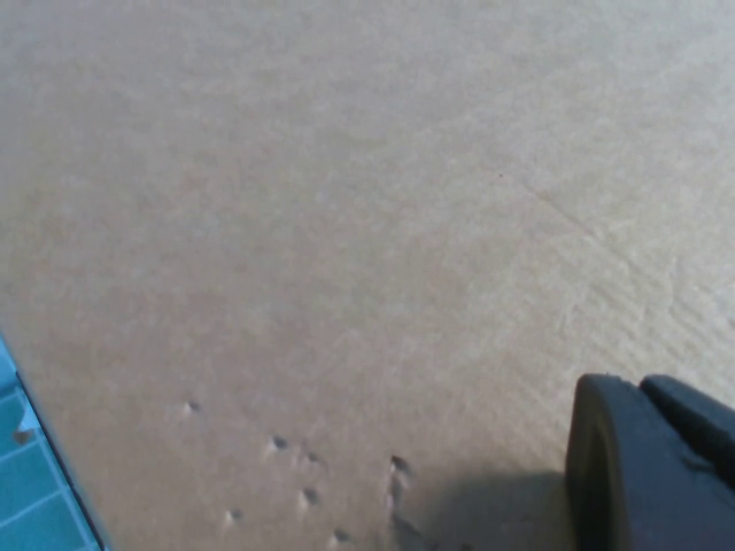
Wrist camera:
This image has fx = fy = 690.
Give me the range from the camera to the spot at (x=589, y=191). In millimeters, please. That's 175 millimeters.
Give me the range from the camera to the spot at (x=38, y=374). In millimeters, please. That's 135 millimeters.
Give me the range from the camera to the spot at (x=40, y=256). In millimeters, please. That's 153 millimeters.
